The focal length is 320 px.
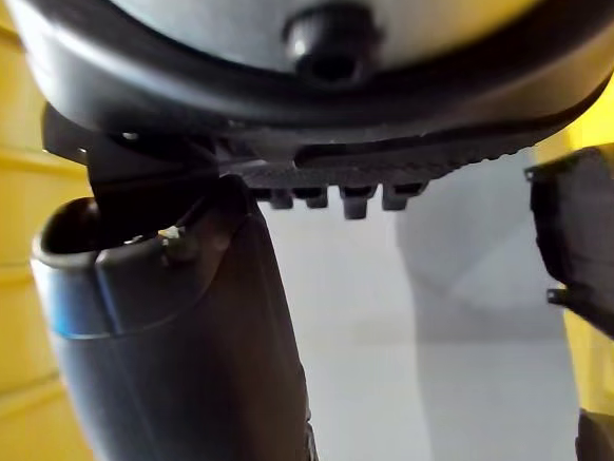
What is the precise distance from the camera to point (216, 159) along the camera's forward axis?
0.063 metres

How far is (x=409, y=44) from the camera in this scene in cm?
4.9

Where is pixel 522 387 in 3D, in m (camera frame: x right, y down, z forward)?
(0.114, 0.083, 0.169)

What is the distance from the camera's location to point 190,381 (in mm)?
72

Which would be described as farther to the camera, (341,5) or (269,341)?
(269,341)

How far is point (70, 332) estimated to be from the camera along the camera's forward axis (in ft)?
0.216

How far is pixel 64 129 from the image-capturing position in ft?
0.196

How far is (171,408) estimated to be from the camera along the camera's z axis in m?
0.072

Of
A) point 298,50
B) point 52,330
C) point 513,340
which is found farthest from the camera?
point 513,340

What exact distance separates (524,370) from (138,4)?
214mm

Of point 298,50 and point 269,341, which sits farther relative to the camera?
point 269,341

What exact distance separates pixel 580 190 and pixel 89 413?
0.451 feet

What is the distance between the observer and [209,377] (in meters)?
0.072

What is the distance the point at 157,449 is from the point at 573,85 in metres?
0.123

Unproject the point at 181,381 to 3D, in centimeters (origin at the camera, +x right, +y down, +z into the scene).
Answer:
(-2.8, 3.4, 7.1)

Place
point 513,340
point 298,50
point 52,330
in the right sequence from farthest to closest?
point 513,340, point 52,330, point 298,50

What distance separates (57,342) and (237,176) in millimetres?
53

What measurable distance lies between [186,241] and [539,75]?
72 mm

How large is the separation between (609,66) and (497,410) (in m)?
0.173

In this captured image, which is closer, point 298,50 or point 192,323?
point 298,50

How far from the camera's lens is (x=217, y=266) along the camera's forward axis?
61 millimetres

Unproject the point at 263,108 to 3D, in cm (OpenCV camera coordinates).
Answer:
(-0.7, -1.9, 5.0)

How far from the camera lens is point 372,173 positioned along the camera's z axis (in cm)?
8.8
